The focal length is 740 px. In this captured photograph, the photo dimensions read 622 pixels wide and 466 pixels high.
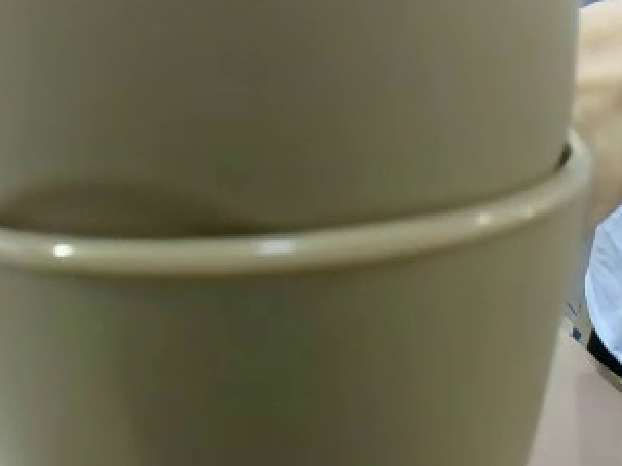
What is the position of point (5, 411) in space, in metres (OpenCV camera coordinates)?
(-0.031, 0.018, 0.068)

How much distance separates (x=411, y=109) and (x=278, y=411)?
27 mm

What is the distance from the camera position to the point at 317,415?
2.44 inches

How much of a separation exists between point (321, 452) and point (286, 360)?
11mm

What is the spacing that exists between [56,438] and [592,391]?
0.602m

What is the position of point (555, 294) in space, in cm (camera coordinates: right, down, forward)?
(2.5, 0.6, 7.2)

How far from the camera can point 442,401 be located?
0.218 ft

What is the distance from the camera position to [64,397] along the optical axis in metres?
0.063

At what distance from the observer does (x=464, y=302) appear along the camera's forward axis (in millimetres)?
63

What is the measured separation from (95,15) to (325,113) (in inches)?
0.72

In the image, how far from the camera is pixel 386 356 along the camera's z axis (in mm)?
61

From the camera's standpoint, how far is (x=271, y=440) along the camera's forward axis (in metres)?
0.062

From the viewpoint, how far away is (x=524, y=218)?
6.3cm

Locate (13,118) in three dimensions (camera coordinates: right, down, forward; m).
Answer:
(-0.023, -0.009, 0.055)

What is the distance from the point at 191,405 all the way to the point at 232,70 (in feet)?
0.092

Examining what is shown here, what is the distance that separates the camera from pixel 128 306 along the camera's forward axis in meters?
0.057

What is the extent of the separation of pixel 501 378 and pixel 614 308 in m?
0.598

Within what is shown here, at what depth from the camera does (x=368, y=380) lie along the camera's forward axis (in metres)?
0.062
